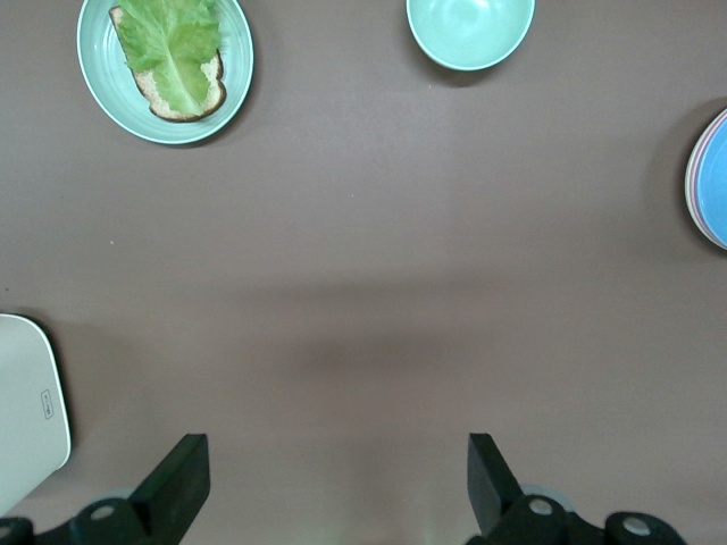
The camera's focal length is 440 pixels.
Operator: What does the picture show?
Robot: A view down onto a grey-brown surface with bread and lettuce on a mint-green plate, an empty mint-green bowl, a blue dish, a white object and two black gripper fingers.
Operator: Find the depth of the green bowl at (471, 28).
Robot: Approx. 499 mm.
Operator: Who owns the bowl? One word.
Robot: Unknown
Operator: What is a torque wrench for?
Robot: Tightening bolts to a set torque
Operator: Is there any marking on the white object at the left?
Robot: Yes, it has a small rounded rectangular outline near its right edge.
